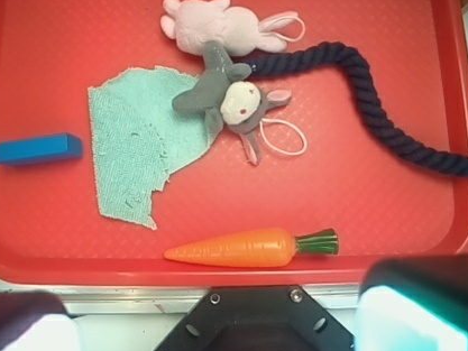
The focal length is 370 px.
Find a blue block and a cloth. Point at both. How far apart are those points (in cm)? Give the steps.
Blue block: at (37, 149), depth: about 26.2 cm
Cloth: at (135, 142), depth: about 28.6 cm
Offset across the image: about 6.6 cm
Depth offset = 28.6 - 26.2 = 2.4 cm
Total distance = sqrt(offset across the image^2 + depth offset^2) = sqrt(6.6^2 + 2.4^2) = 7.0 cm
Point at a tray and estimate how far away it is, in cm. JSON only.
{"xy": [410, 227], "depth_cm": 28.5}
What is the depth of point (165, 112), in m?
0.289
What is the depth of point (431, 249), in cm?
28.3
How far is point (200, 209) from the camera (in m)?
0.285
